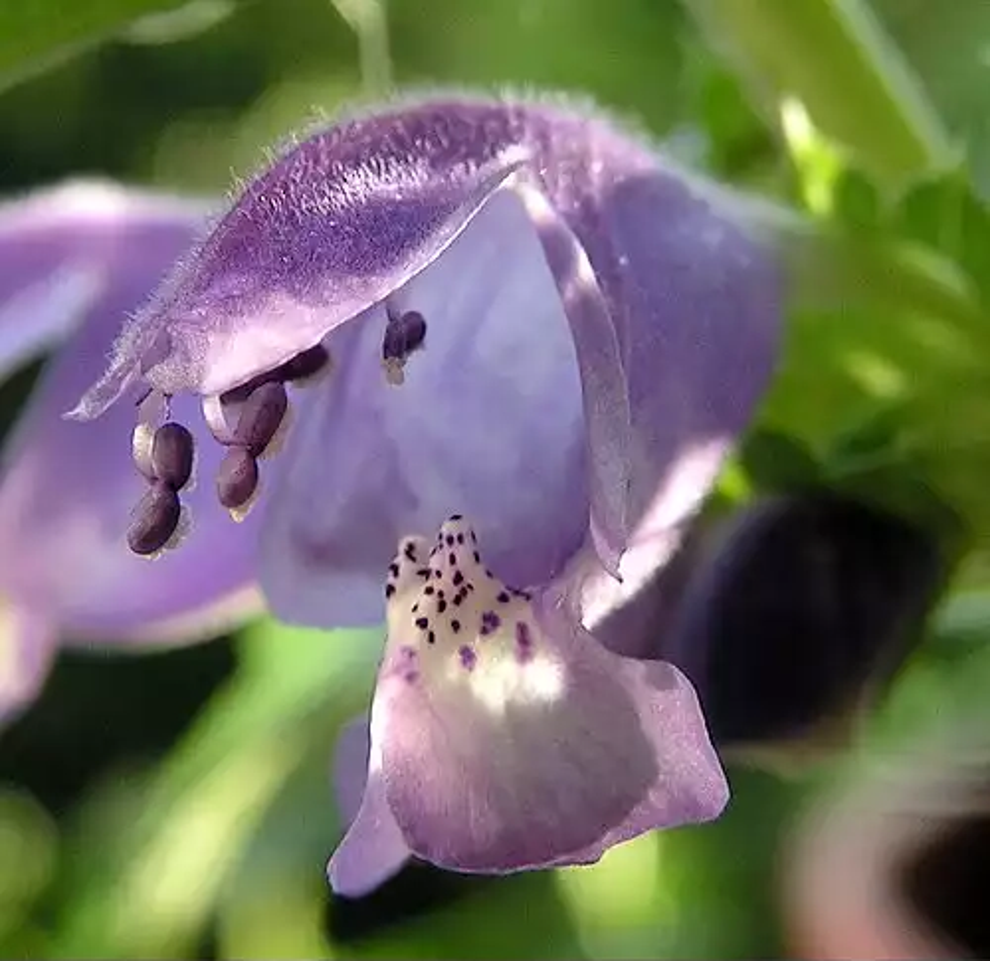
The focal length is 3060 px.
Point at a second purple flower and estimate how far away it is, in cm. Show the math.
Pixel: (474, 448)
Endpoints: (420, 104), (539, 864)
Span in the image = sqrt((539 - 420)^2 + (864 - 104)^2) = 769 px
Real span: about 1.5 cm
Depth = focal length * real span / span in the image = 3060 * 1.5 / 769 = 6.0 cm
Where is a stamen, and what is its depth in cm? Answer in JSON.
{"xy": [400, 343], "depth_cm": 6.1}
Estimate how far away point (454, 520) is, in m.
0.06
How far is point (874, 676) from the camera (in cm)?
7.1
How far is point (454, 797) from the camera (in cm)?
5.5
